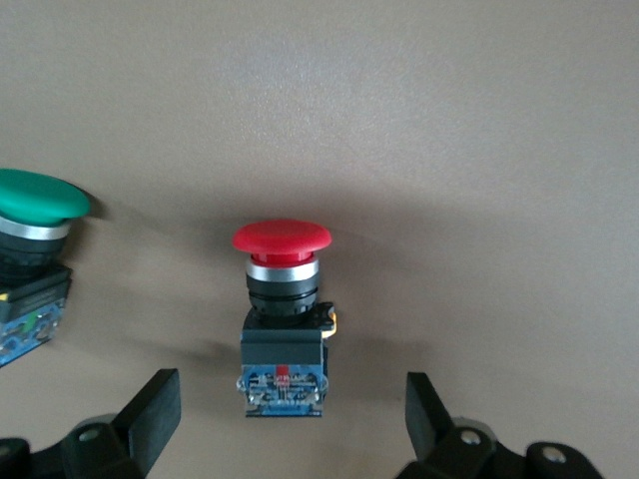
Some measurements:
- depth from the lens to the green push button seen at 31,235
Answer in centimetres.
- 15.0 cm
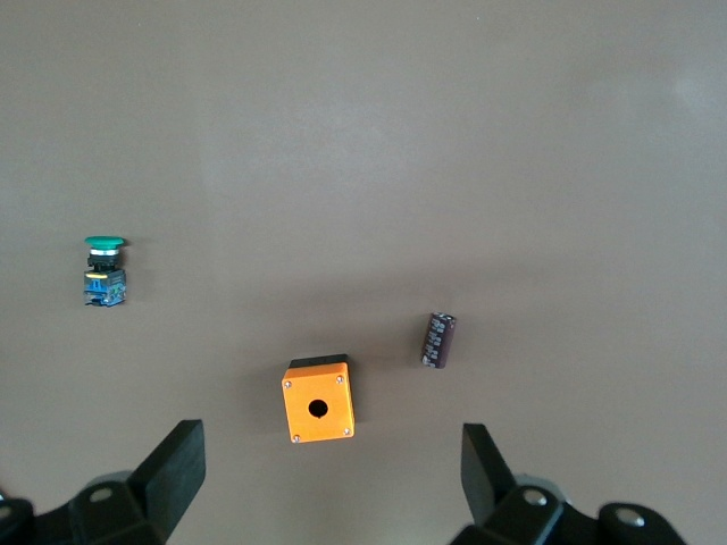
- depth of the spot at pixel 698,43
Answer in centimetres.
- 49.1 cm
